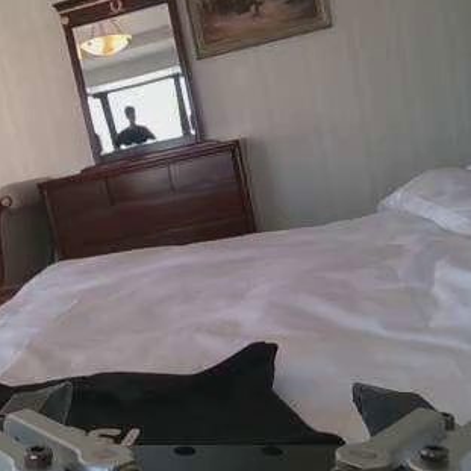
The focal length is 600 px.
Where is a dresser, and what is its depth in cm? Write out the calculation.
Location: (184, 194)
Endpoints: (50, 218), (247, 183)
Apparent span = √((247 - 50)² + (218 - 183)²) = 200 px
Real span ≈ 113.5 cm
Distance from the camera = focal length · real span / apparent span = 600 · 113.5 / 200 = 340.5 cm
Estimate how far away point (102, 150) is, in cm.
372.4
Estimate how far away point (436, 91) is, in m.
3.42
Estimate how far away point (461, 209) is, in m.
1.28
